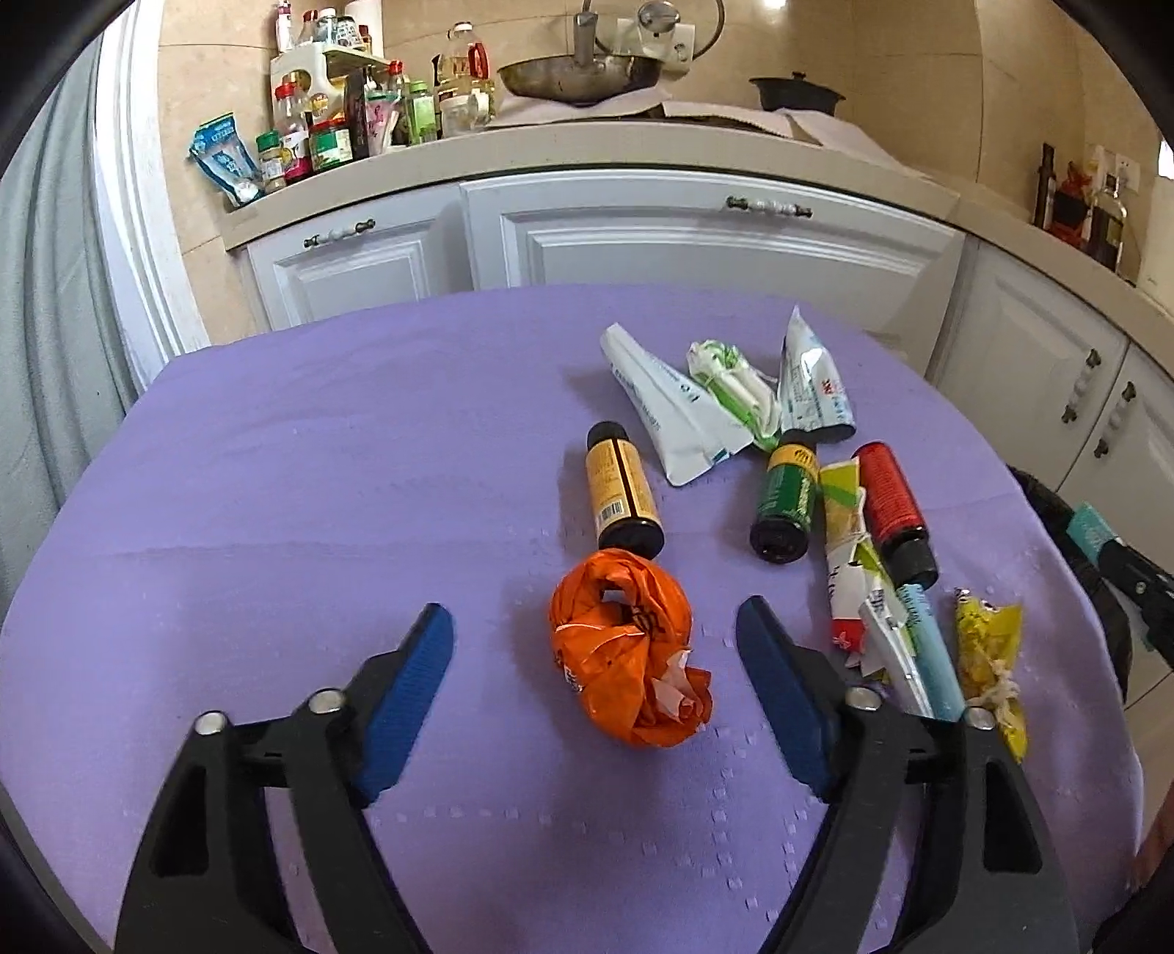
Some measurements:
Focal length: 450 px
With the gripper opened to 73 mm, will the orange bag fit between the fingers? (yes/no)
yes

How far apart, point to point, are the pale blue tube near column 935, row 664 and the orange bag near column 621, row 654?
107 mm

